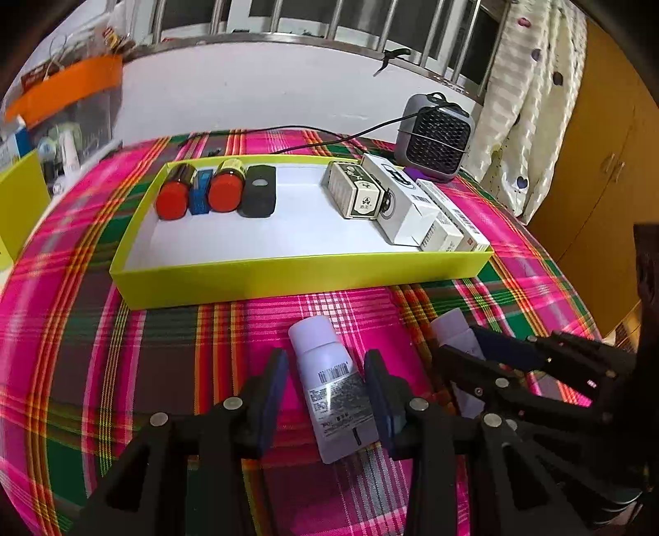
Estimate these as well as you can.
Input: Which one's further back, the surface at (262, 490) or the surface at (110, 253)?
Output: surface at (110, 253)
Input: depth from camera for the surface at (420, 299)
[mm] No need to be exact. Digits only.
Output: 177
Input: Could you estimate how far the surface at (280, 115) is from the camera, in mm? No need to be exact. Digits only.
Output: 512
